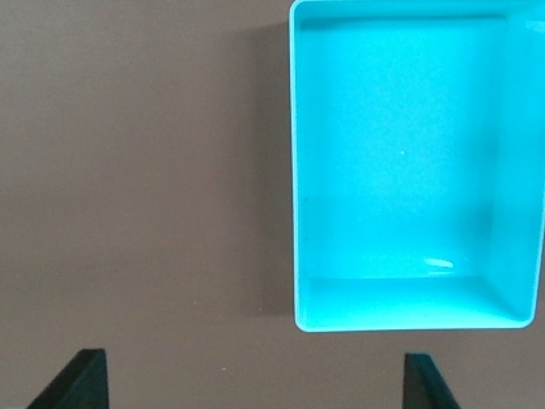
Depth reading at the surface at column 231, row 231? 0.591 meters
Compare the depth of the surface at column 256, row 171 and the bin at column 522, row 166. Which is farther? the surface at column 256, row 171
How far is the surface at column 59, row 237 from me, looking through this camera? 0.602 meters
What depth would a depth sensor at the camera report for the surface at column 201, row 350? 0.636 meters
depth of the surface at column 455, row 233 0.575 meters
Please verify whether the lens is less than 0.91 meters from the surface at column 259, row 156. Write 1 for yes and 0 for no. 1
